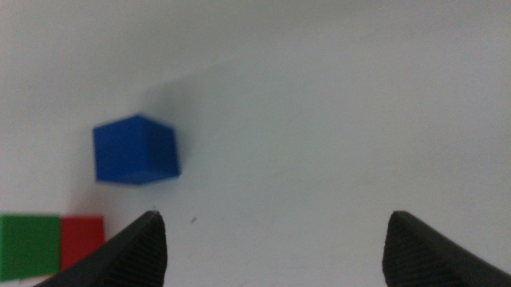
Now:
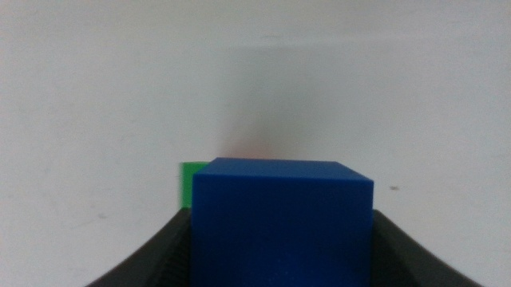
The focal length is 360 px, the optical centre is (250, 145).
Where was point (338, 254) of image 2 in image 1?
moved
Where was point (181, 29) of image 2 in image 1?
[63, 112]
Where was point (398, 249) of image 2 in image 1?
on the gripper
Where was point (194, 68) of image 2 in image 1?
[69, 139]
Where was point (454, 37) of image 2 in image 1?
[258, 65]
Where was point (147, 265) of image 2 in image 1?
on the gripper
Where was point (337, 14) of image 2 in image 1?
[166, 72]
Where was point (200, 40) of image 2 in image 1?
[74, 116]
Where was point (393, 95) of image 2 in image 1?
[210, 128]
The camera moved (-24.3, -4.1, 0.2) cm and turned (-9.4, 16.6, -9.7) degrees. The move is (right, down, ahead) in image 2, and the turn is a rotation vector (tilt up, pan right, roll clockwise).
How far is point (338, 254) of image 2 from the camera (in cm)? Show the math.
Same point in image 1: it moved, so can't triangulate
Estimated depth ≈ 11.0 cm
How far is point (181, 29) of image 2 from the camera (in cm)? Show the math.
Same point in image 1: (63, 112)
Lens distortion: small
Corrected for the turn = (63, 112) rotated by (9.4, -16.6, 9.7) degrees = (-93, -16)
Shift in x = -93 − 181 = -274 px
Pixels from centre = -93 − 250 = -343 px
Depth = (focal length × move right − pixels from centre × move ahead) / shift = (360 × (-24.3) − (-343) × 0.2) / (-274) = (-8748 − (-68.6)) / (-274) = -8679.4 / (-274) = 31.7 cm
